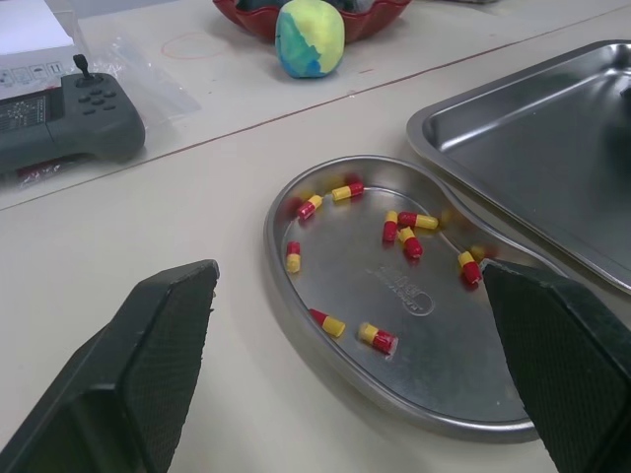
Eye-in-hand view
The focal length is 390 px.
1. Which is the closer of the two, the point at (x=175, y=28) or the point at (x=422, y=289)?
The point at (x=422, y=289).
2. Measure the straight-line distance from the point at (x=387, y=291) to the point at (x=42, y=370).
Roughly 165 millimetres.
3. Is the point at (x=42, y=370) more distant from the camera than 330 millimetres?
No.
